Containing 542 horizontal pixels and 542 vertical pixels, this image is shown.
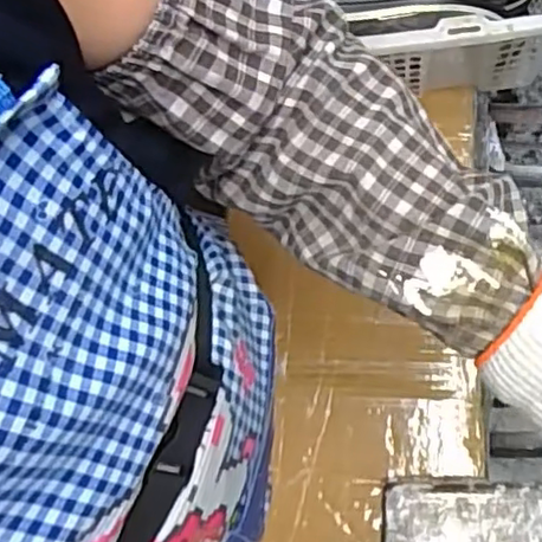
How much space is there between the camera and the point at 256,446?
0.445 metres

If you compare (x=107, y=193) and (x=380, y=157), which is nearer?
(x=107, y=193)

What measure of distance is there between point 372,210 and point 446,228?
43 millimetres

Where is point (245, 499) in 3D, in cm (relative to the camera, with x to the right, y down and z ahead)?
(-0.9, 12.6, 44.5)

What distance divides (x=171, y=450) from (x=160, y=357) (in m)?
0.067

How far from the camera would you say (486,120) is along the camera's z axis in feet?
2.315

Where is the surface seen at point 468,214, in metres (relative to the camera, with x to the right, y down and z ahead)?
(0.097, -0.027, 0.336)

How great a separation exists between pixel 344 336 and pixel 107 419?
362mm

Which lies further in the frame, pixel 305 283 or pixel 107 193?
pixel 305 283

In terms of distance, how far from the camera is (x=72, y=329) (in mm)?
283

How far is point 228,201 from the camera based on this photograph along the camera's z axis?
412 millimetres

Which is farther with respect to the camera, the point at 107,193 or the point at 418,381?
the point at 418,381

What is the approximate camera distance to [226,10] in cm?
31.4

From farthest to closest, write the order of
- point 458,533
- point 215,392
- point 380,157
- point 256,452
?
1. point 458,533
2. point 256,452
3. point 215,392
4. point 380,157

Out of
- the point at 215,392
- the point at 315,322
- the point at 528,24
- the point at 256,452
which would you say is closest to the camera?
the point at 215,392

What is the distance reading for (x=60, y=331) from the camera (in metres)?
0.278

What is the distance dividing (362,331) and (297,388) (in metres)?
0.072

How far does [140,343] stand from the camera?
314 mm

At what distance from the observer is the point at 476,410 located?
0.614m

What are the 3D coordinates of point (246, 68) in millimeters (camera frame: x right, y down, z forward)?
(-11, -96, 331)

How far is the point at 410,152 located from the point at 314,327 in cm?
31.2

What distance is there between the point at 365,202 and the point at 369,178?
13 mm

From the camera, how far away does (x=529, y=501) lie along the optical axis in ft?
1.869
